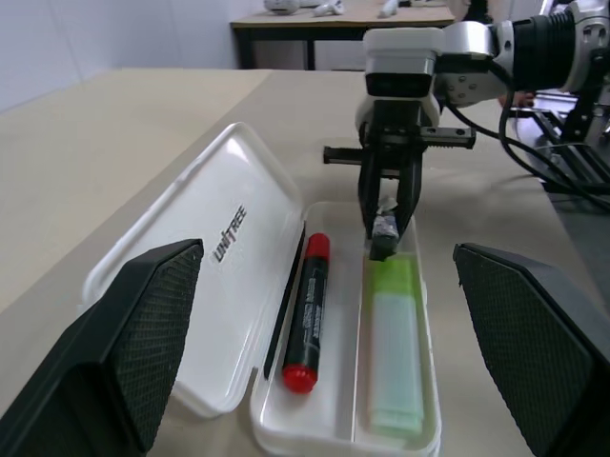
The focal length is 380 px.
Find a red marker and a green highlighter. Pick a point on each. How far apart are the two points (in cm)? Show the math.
Red marker: at (301, 361), depth: about 18.1 cm
Green highlighter: at (396, 399), depth: about 17.1 cm
Difference in the image plane: about 4.6 cm
Depth difference = 18.1 - 17.1 = 1.0 cm
Distance = sqrt(difference in the image plane^2 + depth difference^2) = sqrt(4.6^2 + 1.0^2) = 4.7 cm
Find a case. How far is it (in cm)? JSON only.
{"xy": [235, 200], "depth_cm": 24.1}
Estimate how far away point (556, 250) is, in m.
0.26
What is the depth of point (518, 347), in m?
0.07
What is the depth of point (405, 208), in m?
0.23
